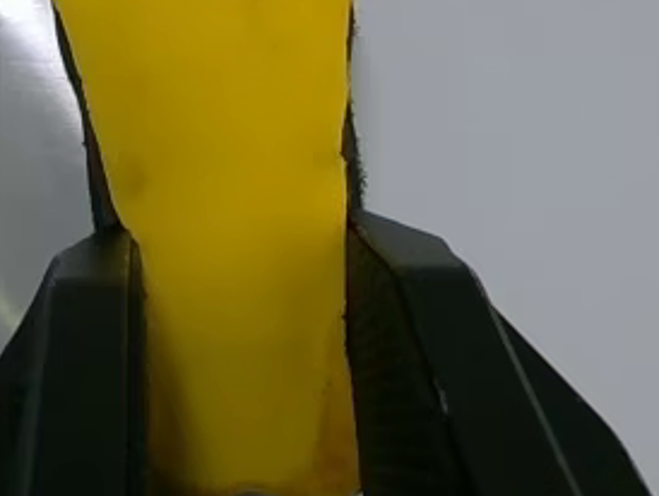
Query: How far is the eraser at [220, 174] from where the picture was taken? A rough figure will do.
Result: Estimated at 0.09 m.
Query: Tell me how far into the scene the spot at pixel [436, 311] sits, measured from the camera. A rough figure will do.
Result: 0.08 m or so.
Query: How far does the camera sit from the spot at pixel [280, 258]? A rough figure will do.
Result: Estimated at 0.09 m.
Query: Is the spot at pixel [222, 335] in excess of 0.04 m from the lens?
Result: Yes
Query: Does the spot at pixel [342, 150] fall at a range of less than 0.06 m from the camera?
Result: No
